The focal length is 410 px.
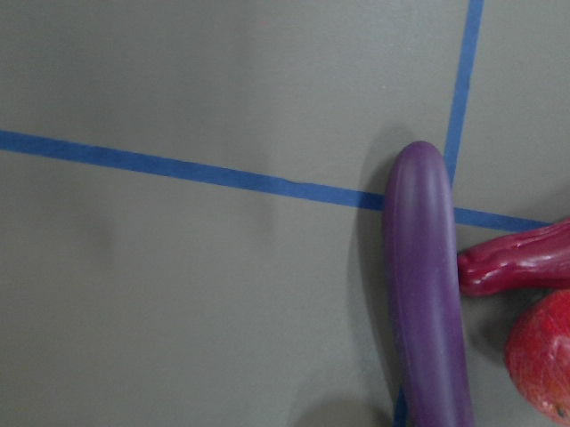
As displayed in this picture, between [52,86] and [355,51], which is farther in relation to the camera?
[355,51]

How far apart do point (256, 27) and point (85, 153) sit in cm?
11.5

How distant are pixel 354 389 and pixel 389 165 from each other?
14.2 centimetres

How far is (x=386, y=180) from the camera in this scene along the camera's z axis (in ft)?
0.822

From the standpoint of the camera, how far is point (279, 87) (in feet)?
0.765

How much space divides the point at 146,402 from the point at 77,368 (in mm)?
43

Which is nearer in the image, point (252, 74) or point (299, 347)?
point (252, 74)

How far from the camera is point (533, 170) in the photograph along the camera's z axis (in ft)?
0.880

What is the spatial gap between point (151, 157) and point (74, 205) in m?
0.048

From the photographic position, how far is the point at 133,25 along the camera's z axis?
0.216 meters

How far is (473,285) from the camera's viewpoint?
9.55 inches

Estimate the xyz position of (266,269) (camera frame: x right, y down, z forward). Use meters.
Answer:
(-0.011, 0.032, 0.243)

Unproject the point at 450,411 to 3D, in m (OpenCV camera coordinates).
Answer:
(0.095, 0.113, 0.236)

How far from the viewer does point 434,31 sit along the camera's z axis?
0.810 ft

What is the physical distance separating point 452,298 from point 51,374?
22.6 centimetres

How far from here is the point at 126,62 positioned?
0.714 ft

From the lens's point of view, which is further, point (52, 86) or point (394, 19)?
point (394, 19)

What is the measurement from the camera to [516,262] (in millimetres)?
240

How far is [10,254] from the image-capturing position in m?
0.217

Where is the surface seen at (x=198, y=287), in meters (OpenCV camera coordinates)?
(-0.050, 0.041, 0.236)

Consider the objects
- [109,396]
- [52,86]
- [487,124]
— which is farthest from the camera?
[487,124]

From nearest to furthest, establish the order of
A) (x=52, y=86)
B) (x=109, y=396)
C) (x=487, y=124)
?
1. (x=52, y=86)
2. (x=109, y=396)
3. (x=487, y=124)

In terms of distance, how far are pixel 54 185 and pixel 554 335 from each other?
279 millimetres
